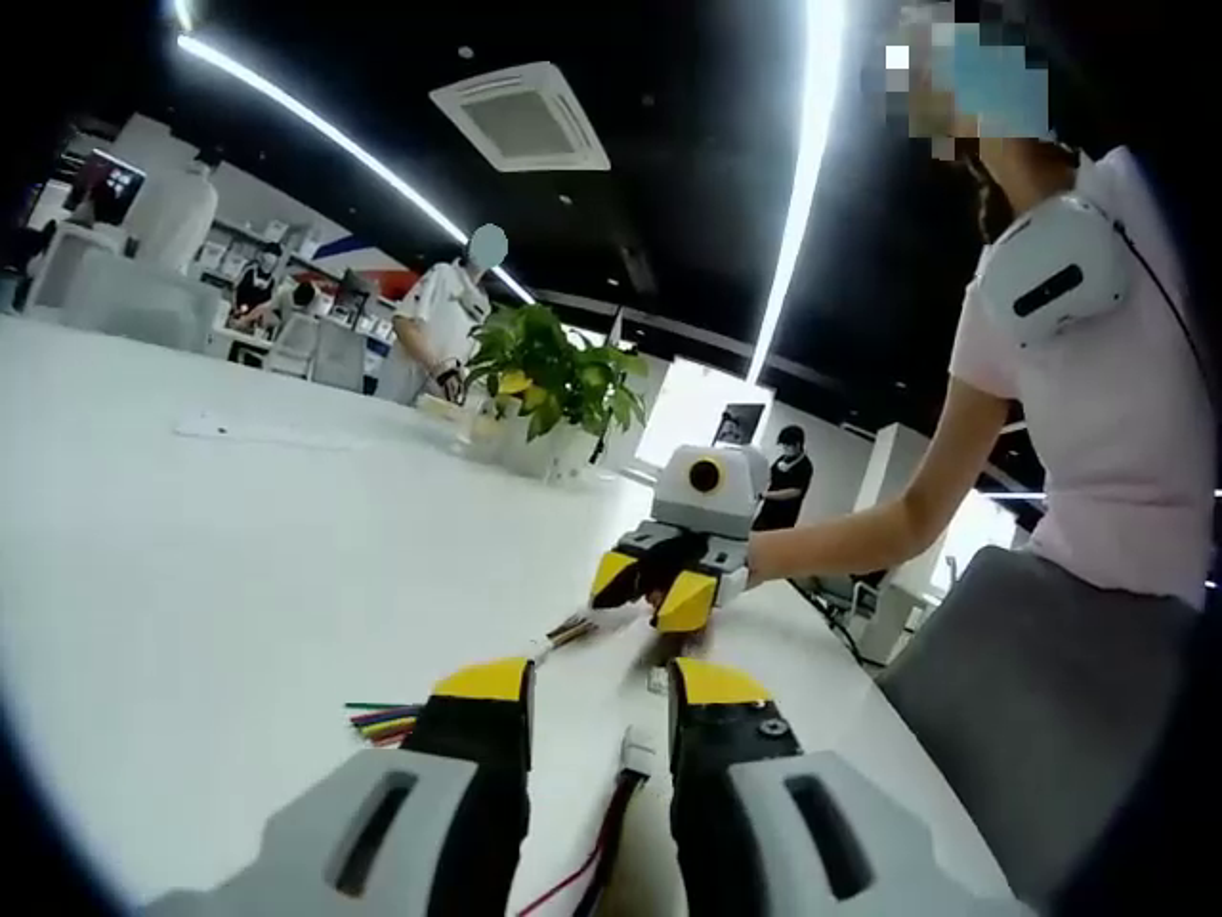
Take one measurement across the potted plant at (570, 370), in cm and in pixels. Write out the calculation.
Real size ≈ 25.3 cm
Edges: (493, 409), (615, 349)
Size in pixels = sqrt((615 - 493)^2 + (409 - 349)^2) = 136 px
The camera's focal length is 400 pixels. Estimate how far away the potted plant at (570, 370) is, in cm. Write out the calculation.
Depth = focal length * real size / size in pixels = 400 * 25.3 / 136 = 74.4 cm
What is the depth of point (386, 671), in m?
0.116
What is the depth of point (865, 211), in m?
1.680
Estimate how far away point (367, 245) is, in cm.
457.1
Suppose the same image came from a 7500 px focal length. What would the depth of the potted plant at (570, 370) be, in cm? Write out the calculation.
Depth = focal length * real size / size in pixels = 7500 * 25.3 / 136 = 1395.2 cm
